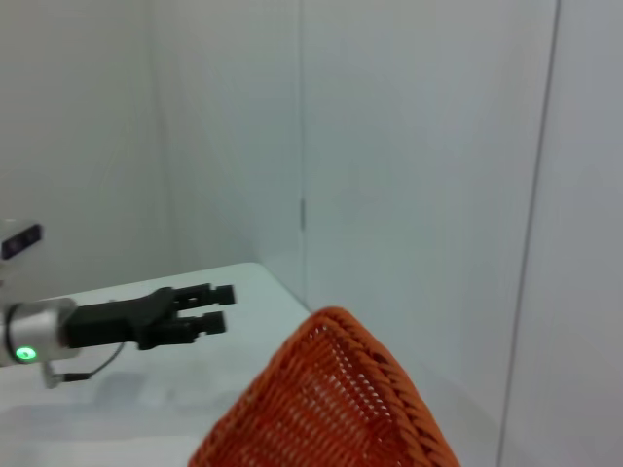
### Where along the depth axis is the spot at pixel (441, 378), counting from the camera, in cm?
58.7

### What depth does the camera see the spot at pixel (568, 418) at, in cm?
44.8

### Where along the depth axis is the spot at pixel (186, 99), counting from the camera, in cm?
122.6

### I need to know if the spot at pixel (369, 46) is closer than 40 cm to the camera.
No.

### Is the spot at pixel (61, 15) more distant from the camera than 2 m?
No.

